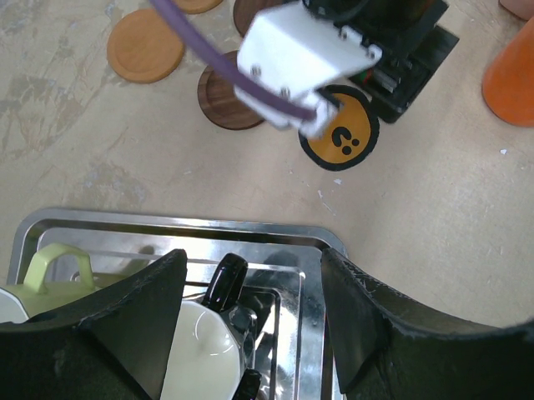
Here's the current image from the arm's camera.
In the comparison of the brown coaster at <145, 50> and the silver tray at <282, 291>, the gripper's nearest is the silver tray.
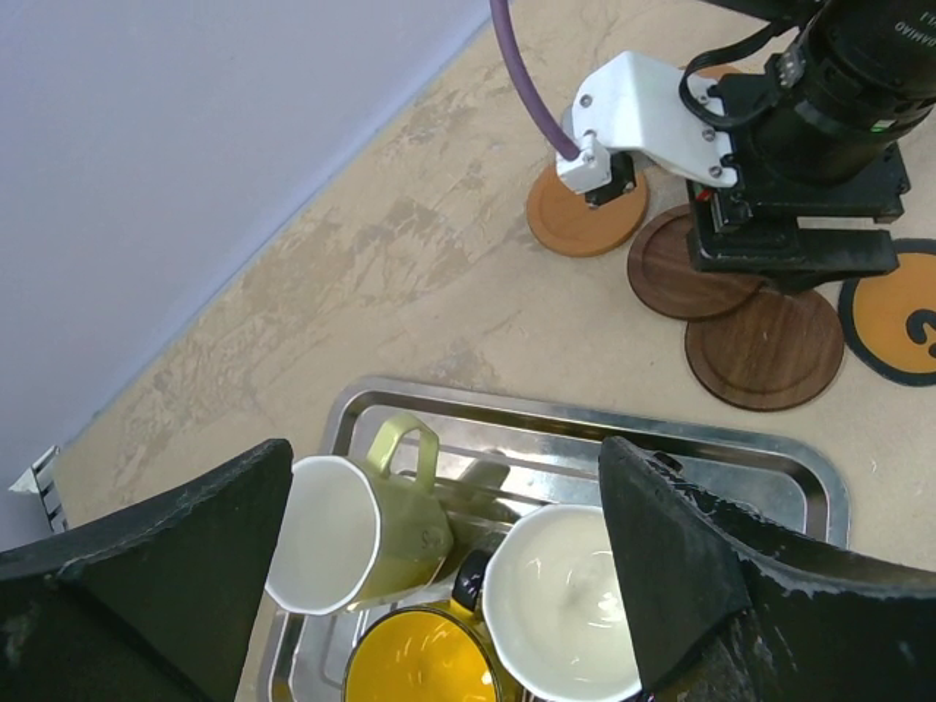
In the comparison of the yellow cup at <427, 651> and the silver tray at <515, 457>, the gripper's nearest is the yellow cup.
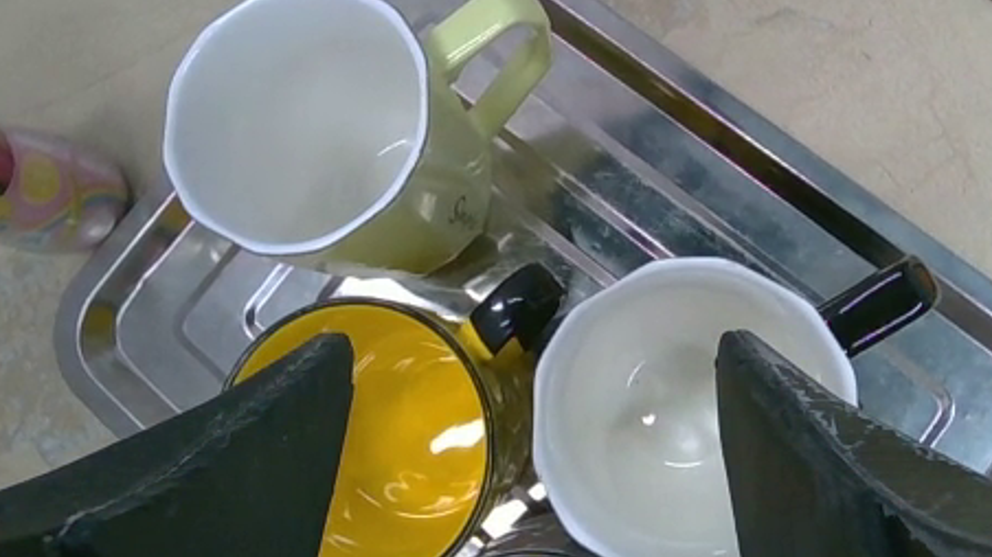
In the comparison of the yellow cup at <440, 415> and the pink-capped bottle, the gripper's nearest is the yellow cup.
